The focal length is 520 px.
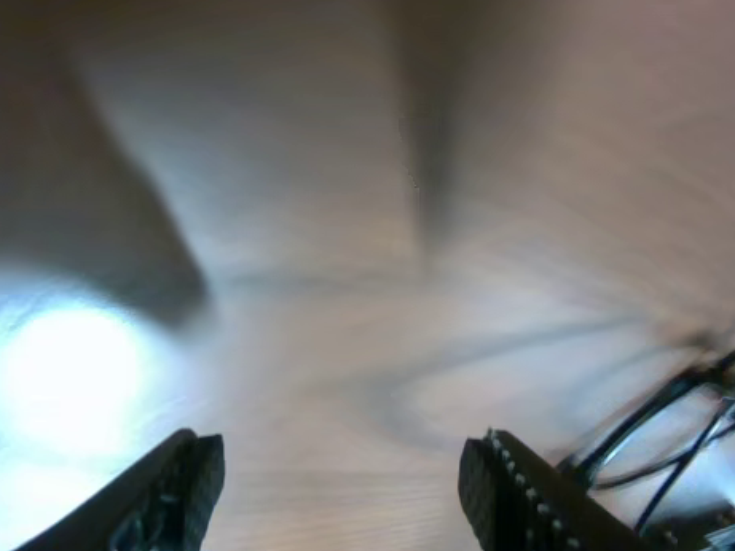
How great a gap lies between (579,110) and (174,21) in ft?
0.276

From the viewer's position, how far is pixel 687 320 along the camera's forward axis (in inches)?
8.19

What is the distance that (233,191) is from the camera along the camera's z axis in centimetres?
8.9

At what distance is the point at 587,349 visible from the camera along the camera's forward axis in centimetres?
18.5

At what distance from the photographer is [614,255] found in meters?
0.155

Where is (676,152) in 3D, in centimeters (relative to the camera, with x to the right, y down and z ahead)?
(8.0, -3.2, 13.8)

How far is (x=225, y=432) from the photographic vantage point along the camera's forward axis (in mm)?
129

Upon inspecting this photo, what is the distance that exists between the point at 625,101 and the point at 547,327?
0.072m

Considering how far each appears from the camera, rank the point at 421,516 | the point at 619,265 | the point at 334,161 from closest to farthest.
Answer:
the point at 334,161
the point at 619,265
the point at 421,516

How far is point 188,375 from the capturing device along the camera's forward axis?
11.1cm

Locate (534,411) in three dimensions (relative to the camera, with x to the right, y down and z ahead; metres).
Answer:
(0.063, 0.052, 0.199)

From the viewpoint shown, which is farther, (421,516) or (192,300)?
(421,516)

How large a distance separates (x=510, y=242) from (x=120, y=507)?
0.102 metres

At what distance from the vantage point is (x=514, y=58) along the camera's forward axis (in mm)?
98

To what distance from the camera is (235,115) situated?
81 mm

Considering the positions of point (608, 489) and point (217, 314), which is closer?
point (217, 314)

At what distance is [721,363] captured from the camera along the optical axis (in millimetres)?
257

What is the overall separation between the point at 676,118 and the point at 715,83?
1.1cm

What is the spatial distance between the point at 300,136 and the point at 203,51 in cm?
2.1

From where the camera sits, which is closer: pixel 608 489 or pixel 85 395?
pixel 85 395

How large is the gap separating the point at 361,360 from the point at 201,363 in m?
0.041

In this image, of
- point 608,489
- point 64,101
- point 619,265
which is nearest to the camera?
point 64,101

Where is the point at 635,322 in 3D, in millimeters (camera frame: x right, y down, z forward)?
(96, 17, 189)
